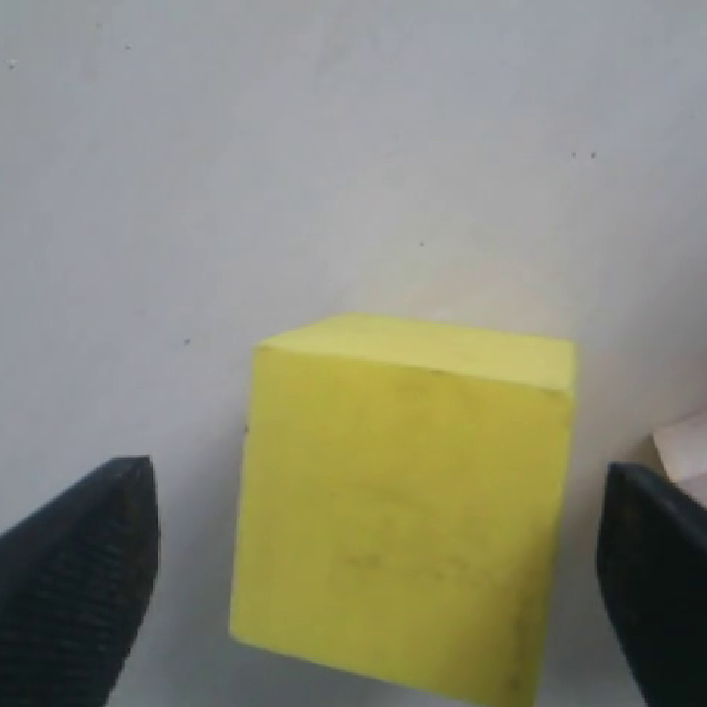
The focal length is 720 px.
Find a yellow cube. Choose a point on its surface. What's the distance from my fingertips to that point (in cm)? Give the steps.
Where the fingertips would meet: at (388, 513), depth ≈ 12.0 cm
Yellow cube: at (405, 452), depth ≈ 12.5 cm
Ahead = object depth - fingertip depth = 12.5 - 12.0 = 0.5 cm
Right of the fingertips ≈ 0.3 cm
Down from the fingertips ≈ -0.9 cm
Straight-line distance = √(ahead² + right² + down²) = √(0.5² + 0.3² + (-0.9)²) = 1.1 cm
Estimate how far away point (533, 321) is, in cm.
18.0
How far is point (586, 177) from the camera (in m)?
0.173
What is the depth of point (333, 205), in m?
0.191
